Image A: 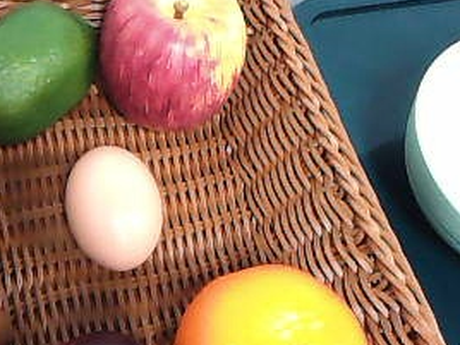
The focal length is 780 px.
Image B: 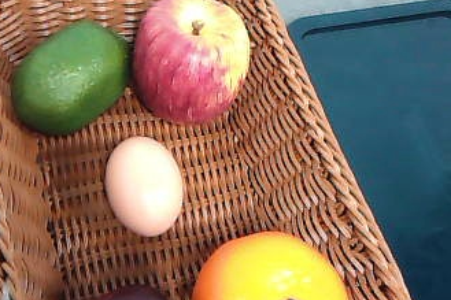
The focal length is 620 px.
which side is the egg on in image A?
left
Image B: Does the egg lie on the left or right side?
left
